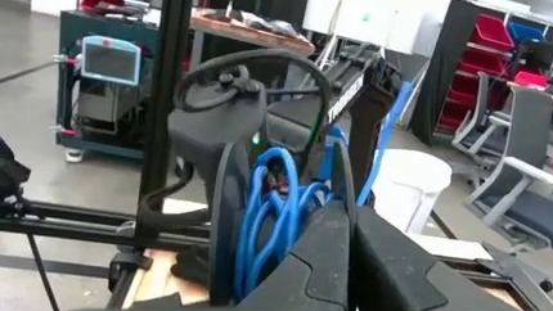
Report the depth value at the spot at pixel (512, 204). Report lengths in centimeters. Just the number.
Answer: 195.7
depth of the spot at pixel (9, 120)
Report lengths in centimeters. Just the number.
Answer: 295.5
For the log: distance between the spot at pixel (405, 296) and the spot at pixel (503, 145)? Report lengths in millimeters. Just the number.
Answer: 3930
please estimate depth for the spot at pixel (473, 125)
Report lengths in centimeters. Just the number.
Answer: 351.1
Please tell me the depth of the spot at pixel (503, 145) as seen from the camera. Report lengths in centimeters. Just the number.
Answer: 346.5
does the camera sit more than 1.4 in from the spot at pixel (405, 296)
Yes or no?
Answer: Yes.
